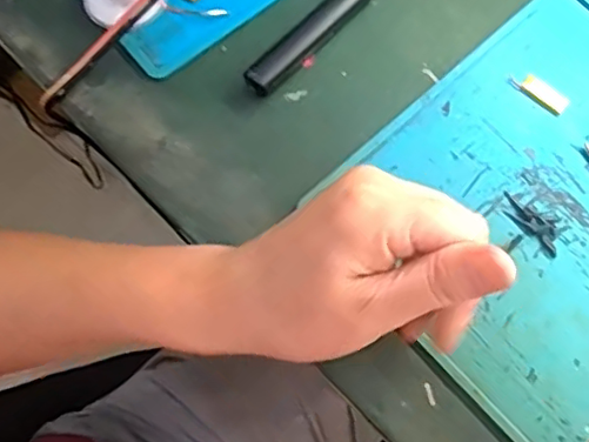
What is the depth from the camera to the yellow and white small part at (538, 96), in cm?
36.6
